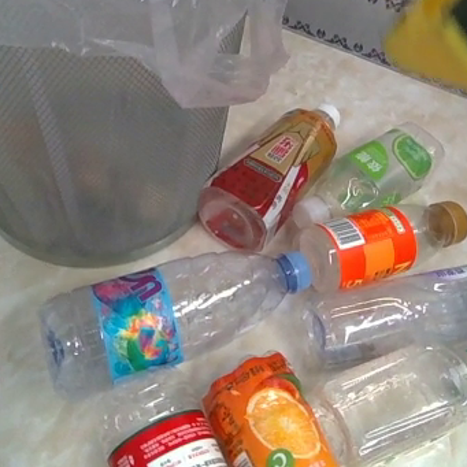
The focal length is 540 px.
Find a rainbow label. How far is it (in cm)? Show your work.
Pixel: (133, 303)
Endpoints: (126, 276), (148, 368)
Size in the image = sqrt((148 - 126)**2 + (368 - 276)**2) = 95 px
Real size ~ 6.1 cm
Depth = focal length * real size / size in the image = 540 * 6.1 / 95 = 34.7 cm
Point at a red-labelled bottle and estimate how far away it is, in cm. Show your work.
Pixel: (248, 200)
Endpoints: (248, 149), (301, 195)
Size in the image = sqrt((301 - 248)**2 + (195 - 149)**2) = 70 px
Real size ~ 6.0 cm
Depth = focal length * real size / size in the image = 540 * 6.0 / 70 = 46.3 cm
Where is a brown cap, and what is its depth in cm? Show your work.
Pixel: (447, 217)
Endpoints: (448, 202), (448, 244)
Size in the image = 244 - 202 = 42 px
Real size ~ 3.8 cm
Depth = focal length * real size / size in the image = 540 * 3.8 / 42 = 48.9 cm
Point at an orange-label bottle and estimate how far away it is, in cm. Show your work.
Pixel: (267, 429)
Endpoints: (227, 458), (314, 418)
Size in the image = sqrt((314 - 227)**2 + (458 - 418)**2) = 96 px
Real size ~ 5.7 cm
Depth = focal length * real size / size in the image = 540 * 5.7 / 96 = 32.1 cm
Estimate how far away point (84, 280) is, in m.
0.437
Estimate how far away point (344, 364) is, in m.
0.403
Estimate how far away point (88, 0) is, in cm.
24.0
